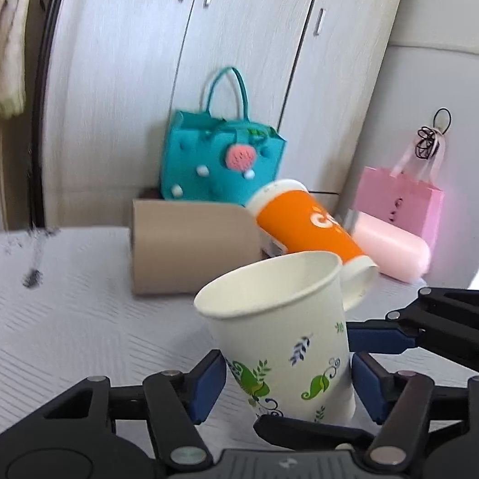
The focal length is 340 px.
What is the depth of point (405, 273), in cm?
39.8
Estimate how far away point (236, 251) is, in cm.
26.7
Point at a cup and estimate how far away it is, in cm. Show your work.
Location: (282, 207)
Endpoints: (263, 186), (364, 296)
Apparent size = sqrt((364 - 263)**2 + (296 - 186)**2) = 149 px
Physical size ~ 15.2 cm
Depth = focal length * physical size / apparent size = 340 * 15.2 / 149 = 34.7 cm
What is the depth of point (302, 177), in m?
1.166
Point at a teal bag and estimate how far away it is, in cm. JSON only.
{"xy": [214, 159], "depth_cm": 76.2}
